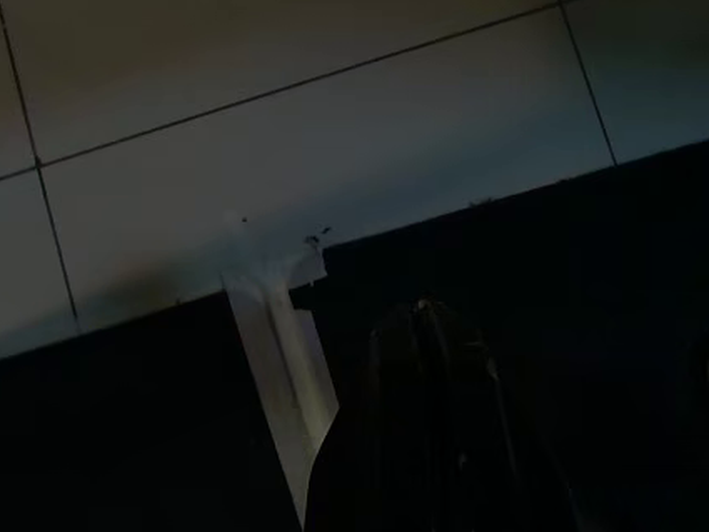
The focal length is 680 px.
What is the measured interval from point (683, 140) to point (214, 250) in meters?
0.515

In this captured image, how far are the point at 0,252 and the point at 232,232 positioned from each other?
0.835ft

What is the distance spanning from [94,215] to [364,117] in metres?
0.311

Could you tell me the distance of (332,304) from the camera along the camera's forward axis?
71.0 cm

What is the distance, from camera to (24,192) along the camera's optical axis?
0.743 metres

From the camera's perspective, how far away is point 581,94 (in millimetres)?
730

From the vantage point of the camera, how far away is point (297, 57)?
0.750m

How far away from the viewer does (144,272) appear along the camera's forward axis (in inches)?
28.56

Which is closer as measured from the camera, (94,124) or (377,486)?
(377,486)

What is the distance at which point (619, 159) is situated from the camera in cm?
71.6

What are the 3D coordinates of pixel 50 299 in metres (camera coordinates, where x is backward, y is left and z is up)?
(-0.728, 0.324, -0.035)

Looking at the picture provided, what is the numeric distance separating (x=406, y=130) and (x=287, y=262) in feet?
0.622

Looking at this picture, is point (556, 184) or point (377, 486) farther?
point (556, 184)

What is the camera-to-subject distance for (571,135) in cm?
72.1

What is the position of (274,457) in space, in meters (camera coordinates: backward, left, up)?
(-0.697, 0.081, -0.195)

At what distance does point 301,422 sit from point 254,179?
26.0 centimetres

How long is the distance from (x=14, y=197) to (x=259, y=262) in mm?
282

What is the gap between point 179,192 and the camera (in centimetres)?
73.3

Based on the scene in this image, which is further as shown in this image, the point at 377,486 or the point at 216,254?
the point at 216,254

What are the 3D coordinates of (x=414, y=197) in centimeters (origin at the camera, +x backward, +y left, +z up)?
(-71.7, -6.3, 7.2)

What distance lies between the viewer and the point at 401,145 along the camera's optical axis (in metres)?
0.727
